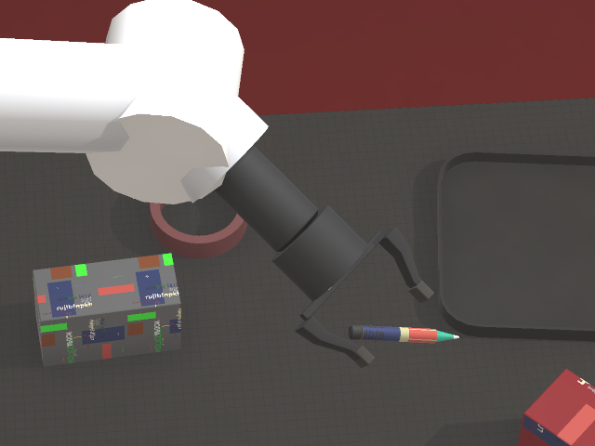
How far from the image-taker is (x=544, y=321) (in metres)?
2.547

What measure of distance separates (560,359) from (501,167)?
0.757 ft

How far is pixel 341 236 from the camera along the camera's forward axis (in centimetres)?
207.5

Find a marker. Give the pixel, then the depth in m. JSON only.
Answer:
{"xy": [398, 334], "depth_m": 2.097}

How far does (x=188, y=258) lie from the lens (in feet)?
8.469

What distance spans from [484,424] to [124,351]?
0.341 metres

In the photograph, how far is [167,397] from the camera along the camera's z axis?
2.483m

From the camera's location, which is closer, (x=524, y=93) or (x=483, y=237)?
(x=483, y=237)

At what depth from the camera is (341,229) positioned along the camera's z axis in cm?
207.8

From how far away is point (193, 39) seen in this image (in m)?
2.057

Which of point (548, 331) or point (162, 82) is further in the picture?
point (548, 331)

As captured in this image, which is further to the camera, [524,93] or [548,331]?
[524,93]

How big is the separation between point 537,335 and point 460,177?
7.92 inches

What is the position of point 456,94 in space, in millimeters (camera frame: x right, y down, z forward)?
(211, -170, 3557)

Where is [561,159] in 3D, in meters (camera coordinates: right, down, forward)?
(0.261, -0.063, 2.657)

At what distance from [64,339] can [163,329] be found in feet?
0.300

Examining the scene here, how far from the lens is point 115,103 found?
2009 millimetres

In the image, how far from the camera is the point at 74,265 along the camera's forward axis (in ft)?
8.136
